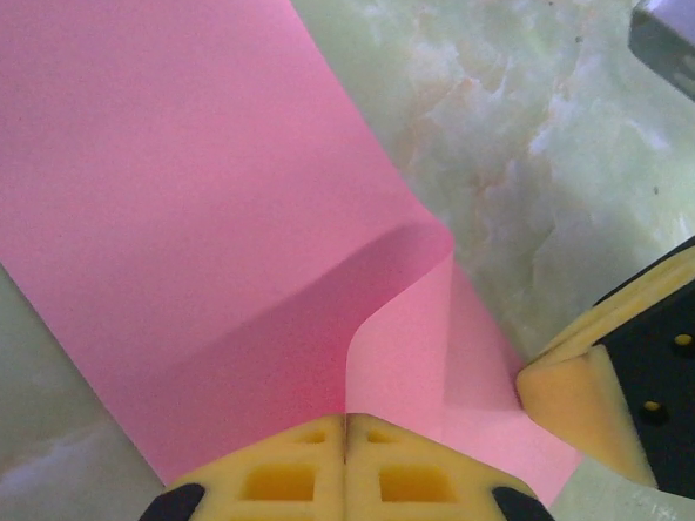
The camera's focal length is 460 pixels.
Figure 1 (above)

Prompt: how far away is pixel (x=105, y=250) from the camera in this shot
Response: 4.0 in

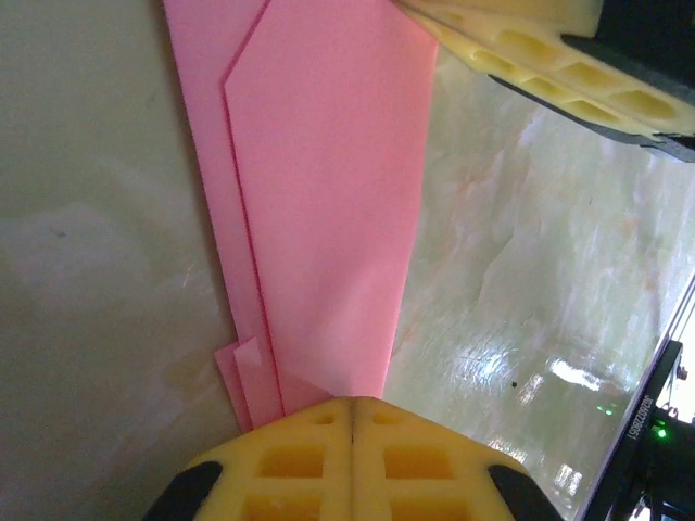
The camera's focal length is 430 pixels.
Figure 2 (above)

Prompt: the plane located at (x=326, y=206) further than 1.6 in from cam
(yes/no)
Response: yes

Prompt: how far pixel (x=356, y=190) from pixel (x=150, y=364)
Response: 1.9 in

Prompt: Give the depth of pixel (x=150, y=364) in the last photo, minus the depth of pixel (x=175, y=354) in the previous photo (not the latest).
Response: -1.6 in

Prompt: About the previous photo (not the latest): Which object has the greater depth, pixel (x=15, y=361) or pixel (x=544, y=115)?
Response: pixel (x=544, y=115)

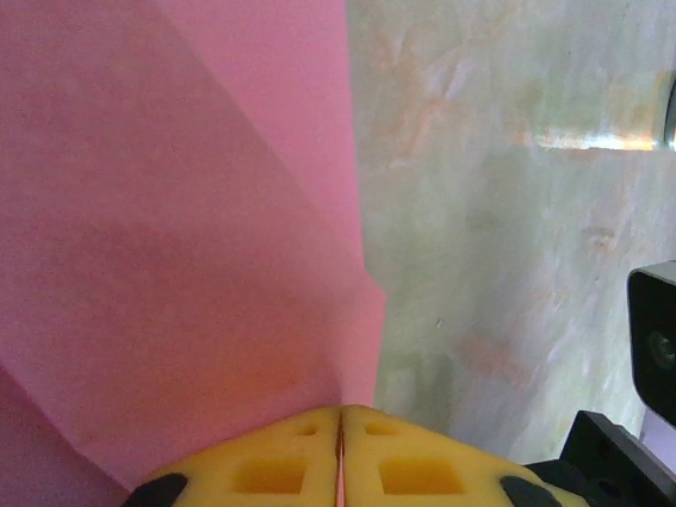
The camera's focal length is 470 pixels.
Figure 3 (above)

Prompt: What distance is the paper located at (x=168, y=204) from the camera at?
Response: 2.5 in

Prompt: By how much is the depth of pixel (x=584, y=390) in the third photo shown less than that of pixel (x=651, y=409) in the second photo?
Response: 1.8 in

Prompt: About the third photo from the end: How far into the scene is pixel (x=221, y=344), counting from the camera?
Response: 4.3 in

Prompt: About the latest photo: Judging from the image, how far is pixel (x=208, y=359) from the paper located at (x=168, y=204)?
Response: 1.0 in

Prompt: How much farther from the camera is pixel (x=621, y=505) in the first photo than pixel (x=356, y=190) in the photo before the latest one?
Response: 2.6 in

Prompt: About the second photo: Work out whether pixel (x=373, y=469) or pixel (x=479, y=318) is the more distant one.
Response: pixel (x=479, y=318)

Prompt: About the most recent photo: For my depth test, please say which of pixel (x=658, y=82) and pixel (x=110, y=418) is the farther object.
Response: pixel (x=658, y=82)

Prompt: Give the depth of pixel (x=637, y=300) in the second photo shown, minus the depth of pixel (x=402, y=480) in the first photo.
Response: 7.7 in

